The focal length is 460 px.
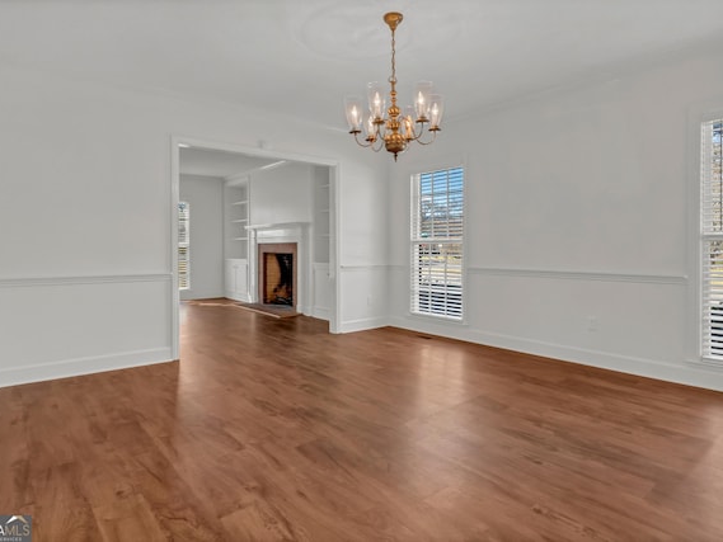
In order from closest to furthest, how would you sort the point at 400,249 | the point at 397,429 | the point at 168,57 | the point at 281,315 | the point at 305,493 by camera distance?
1. the point at 305,493
2. the point at 397,429
3. the point at 168,57
4. the point at 400,249
5. the point at 281,315

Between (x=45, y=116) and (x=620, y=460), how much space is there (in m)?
4.88

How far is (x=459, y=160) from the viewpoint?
5.52 meters

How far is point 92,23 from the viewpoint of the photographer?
3.11m

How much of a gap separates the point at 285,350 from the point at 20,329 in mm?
2378

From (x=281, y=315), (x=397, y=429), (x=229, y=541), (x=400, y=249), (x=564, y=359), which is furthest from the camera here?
(x=281, y=315)

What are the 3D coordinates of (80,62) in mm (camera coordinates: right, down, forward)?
(-2296, -1703, 3747)

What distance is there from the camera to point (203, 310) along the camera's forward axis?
27.2 ft

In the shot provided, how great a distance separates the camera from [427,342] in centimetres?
544

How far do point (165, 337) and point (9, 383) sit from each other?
4.15 feet

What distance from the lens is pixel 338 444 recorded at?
2616 mm

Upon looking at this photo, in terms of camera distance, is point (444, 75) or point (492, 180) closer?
point (444, 75)

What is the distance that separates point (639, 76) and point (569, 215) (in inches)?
51.2

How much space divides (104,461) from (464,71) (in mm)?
3919

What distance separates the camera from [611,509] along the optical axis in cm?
197

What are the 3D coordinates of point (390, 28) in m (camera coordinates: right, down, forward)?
(0.20, -1.68, 3.19)

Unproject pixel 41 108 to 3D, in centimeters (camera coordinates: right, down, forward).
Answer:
(-271, -137, 387)

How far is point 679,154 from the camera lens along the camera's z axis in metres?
3.78

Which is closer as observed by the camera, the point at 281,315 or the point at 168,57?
the point at 168,57

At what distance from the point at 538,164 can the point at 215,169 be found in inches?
254

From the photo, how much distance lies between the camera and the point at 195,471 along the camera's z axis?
2.29 m

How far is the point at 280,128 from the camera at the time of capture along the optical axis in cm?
532
